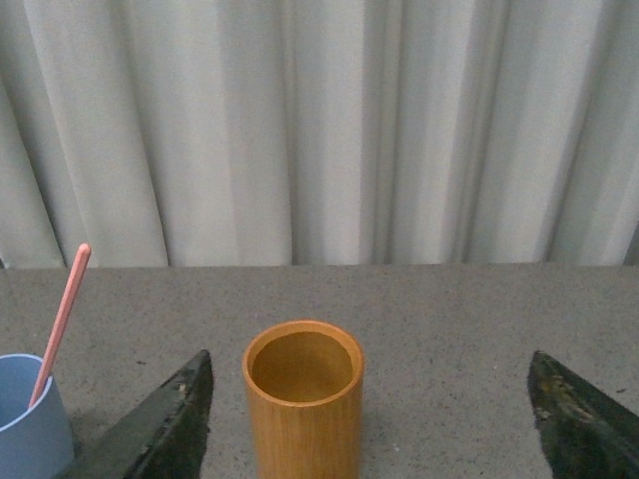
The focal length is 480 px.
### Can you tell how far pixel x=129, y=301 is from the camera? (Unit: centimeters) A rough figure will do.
58 centimeters

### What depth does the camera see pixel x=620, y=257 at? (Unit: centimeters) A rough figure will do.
66 centimeters

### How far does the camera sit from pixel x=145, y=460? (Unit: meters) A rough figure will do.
0.07 meters

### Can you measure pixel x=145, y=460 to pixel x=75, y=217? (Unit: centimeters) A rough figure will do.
63 centimeters

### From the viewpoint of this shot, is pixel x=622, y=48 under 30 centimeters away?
no

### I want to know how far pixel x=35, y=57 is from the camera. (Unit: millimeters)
536 millimeters

